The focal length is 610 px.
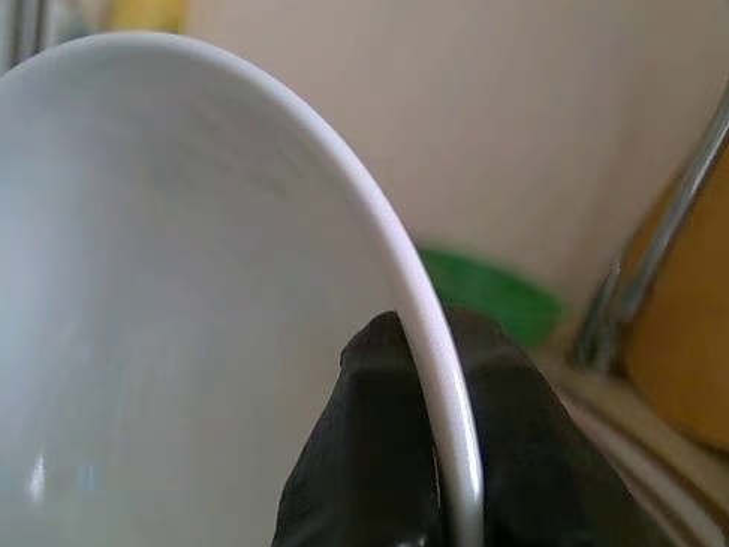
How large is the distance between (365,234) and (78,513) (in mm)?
103

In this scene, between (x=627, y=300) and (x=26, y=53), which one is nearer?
(x=26, y=53)

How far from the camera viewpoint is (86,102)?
4.58 inches

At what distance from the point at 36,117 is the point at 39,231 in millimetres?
27

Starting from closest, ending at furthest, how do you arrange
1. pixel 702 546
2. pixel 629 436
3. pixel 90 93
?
pixel 90 93
pixel 702 546
pixel 629 436

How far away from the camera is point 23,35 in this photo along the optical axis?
1.167 ft

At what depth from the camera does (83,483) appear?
131 mm

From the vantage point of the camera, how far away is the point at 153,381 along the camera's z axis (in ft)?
0.427

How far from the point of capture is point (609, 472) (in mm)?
60

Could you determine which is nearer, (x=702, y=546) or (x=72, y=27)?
(x=702, y=546)

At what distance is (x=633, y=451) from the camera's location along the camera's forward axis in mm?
369

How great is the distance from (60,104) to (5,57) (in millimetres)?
344

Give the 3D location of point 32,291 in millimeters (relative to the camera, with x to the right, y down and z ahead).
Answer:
(-77, 4, 141)

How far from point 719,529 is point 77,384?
315 mm

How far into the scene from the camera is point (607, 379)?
1.581ft

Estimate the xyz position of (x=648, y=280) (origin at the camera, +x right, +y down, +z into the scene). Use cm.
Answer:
(22.6, 0.6, 47.9)

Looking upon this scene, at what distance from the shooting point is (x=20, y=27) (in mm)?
354

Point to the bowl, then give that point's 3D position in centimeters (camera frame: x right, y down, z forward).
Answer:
[117,360], at (-5.5, 1.9, 13.4)
